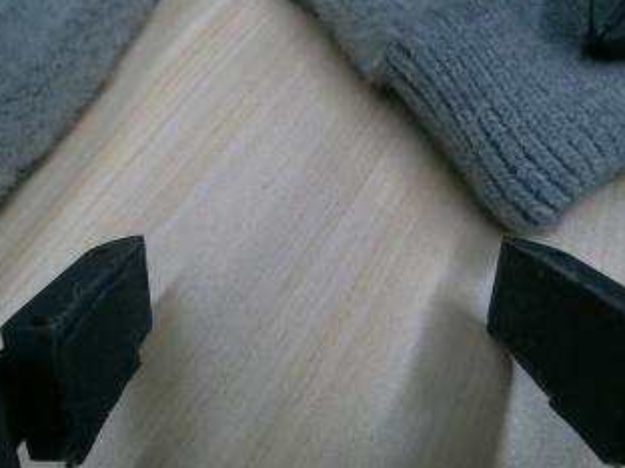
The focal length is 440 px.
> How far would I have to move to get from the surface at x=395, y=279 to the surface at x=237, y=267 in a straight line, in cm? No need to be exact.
They're about 4 cm apart.
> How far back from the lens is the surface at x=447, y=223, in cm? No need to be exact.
Close to 12 cm.
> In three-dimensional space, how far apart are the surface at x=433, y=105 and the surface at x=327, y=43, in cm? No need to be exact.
5 cm or so.
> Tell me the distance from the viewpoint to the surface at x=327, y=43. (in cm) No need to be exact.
Looks like 15 cm.
